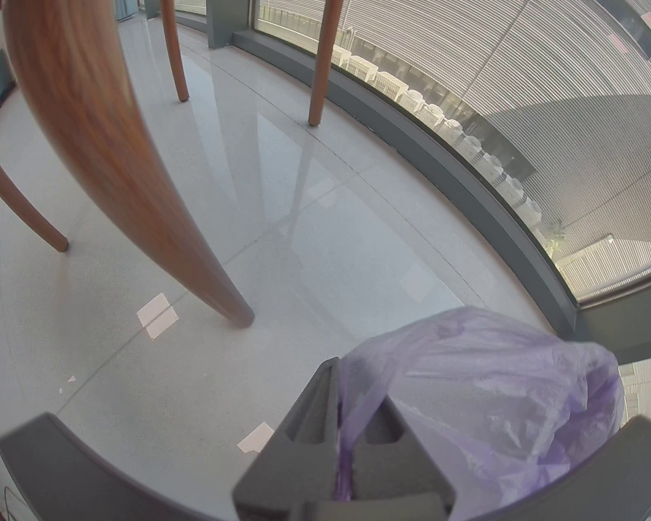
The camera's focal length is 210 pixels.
- Depth ordering question: point (211, 236) in front of point (299, 127) relative to the camera?
= Yes
- How distant is point (476, 187) from point (500, 171) in inches? Digits only.
= 3
- Would point (438, 289) be farther from the viewpoint than point (408, 179)?
= No
- Identify whichever of point (353, 305) and point (500, 171) lies farther from the camera.
= point (500, 171)
- In this picture, how far from the camera is point (476, 187) in inches? Digits only.
= 15
